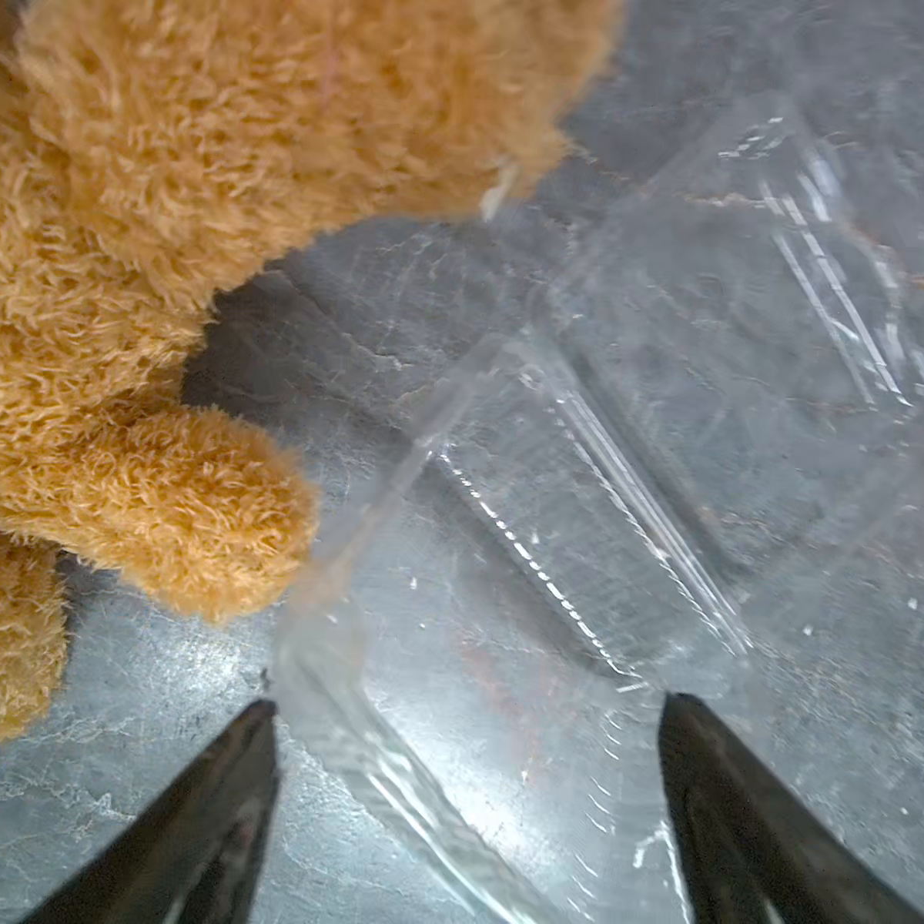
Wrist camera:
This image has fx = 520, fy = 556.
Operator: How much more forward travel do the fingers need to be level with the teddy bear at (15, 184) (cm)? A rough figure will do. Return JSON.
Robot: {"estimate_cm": 5}
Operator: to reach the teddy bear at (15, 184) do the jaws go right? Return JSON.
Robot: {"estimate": false}
